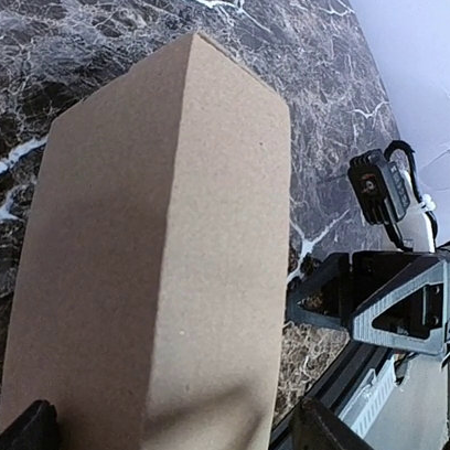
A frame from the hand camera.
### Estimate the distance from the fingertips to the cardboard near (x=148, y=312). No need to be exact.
Approximately 0.04 m.

